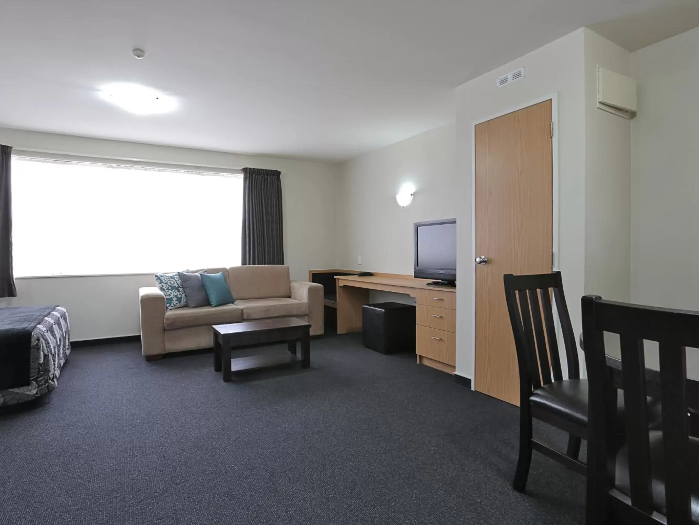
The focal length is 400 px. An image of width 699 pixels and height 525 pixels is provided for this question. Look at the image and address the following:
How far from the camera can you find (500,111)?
112 inches

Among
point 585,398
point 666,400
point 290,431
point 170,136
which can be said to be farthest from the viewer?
point 170,136

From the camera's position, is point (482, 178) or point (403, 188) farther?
point (403, 188)

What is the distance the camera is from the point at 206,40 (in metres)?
2.52

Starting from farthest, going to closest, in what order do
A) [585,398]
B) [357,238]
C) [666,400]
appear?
[357,238] > [585,398] > [666,400]

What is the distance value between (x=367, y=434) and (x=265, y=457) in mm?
605

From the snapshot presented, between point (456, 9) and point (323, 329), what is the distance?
366 cm

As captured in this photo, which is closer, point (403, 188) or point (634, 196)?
point (634, 196)

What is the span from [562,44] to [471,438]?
8.12 ft

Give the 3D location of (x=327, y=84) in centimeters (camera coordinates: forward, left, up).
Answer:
(321, 18, 143)

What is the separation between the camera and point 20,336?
2750mm

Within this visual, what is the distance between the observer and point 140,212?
5007mm

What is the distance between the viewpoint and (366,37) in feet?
8.19

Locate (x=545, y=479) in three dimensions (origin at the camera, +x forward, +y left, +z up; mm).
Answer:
(1866, -931, -1027)

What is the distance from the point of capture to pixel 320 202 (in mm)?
6160

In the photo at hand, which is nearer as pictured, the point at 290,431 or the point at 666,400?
the point at 666,400

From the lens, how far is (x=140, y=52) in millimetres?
2630

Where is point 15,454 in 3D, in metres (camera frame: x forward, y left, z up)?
(2.20, 1.83, -1.05)

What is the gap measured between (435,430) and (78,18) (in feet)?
10.4

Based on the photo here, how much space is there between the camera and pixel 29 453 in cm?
221

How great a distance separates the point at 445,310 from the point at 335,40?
7.39 ft

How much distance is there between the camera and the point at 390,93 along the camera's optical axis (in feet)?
11.2

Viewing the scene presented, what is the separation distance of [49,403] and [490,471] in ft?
10.00
